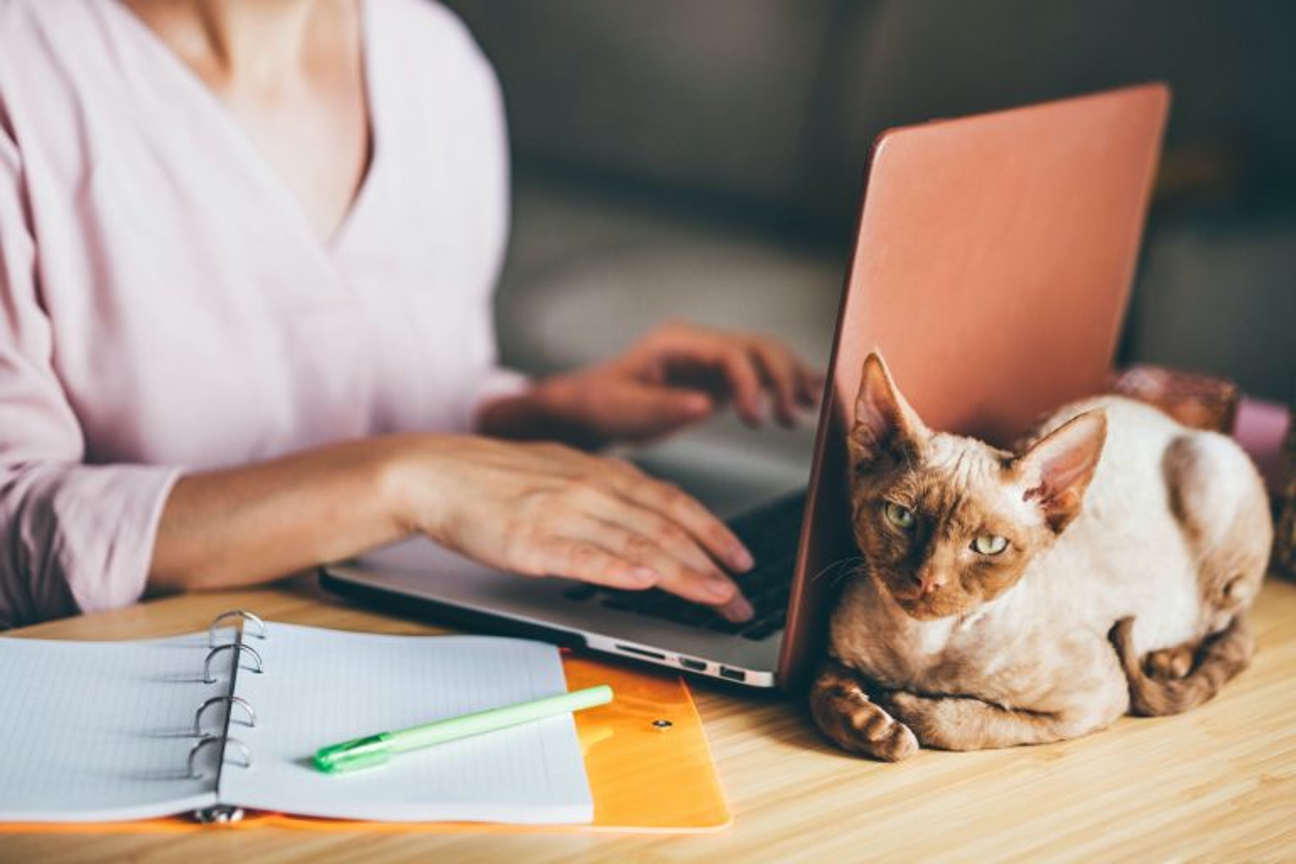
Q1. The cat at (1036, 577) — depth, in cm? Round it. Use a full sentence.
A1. In camera coordinates, the cat at (1036, 577) has a depth of 90 centimetres.

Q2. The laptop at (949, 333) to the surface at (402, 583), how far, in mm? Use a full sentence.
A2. A straight line from the laptop at (949, 333) to the surface at (402, 583) would be 299 millimetres long.

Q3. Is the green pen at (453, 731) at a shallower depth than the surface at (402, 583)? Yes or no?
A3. Yes.

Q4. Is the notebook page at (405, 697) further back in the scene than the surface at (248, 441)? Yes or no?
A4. No.

